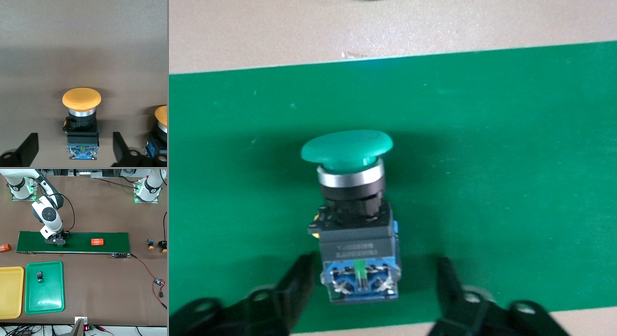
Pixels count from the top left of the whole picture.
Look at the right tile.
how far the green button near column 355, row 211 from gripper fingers 67 millimeters
